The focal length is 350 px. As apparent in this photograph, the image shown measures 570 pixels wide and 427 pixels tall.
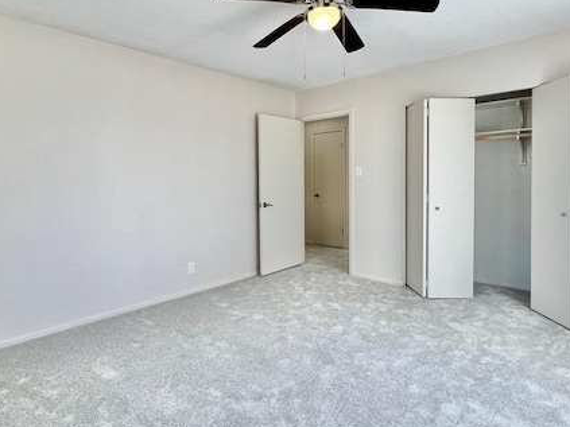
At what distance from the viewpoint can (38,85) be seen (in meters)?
2.62

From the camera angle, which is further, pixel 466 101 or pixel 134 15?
pixel 466 101

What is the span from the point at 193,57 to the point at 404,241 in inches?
117

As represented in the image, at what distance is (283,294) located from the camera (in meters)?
3.79

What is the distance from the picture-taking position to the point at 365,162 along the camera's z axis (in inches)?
167

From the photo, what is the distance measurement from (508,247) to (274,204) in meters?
2.67

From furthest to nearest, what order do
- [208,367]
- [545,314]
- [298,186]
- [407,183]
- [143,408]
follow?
[298,186], [407,183], [545,314], [208,367], [143,408]

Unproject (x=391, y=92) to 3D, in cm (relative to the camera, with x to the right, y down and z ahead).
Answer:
(120, -139, 397)

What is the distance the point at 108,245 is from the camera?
10.3ft

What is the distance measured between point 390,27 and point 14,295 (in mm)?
3562

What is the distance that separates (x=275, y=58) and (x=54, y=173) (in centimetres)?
225

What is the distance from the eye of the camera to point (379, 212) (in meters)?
4.21

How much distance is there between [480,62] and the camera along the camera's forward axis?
11.1 ft

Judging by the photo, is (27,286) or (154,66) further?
(154,66)

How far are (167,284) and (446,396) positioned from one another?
2.60 metres

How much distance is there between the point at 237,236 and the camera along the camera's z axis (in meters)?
4.26

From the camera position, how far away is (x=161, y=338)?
9.15ft

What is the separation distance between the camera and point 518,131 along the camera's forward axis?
3.54 metres

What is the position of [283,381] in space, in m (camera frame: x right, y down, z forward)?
(-0.01, 1.01, 2.24)

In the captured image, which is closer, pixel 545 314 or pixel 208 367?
pixel 208 367

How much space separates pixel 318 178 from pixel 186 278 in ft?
10.9

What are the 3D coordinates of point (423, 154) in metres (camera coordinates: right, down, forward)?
(1.36, -0.60, 3.50)

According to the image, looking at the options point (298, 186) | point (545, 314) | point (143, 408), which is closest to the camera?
point (143, 408)
